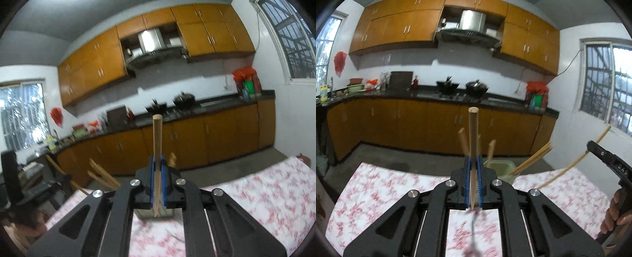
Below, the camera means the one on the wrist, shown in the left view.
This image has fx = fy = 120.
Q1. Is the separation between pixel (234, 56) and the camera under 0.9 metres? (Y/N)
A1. N.

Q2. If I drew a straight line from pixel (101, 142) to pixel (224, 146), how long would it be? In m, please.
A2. About 1.73 metres, straight-line.

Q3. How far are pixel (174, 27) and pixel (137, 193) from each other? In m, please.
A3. About 2.15 metres.

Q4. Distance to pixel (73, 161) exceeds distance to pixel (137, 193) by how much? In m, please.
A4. Estimated 1.46 metres.

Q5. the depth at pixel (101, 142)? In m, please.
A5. Roughly 1.69 metres.

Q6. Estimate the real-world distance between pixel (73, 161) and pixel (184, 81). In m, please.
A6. That's roughly 2.18 metres.

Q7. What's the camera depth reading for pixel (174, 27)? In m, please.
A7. Approximately 1.42 metres.

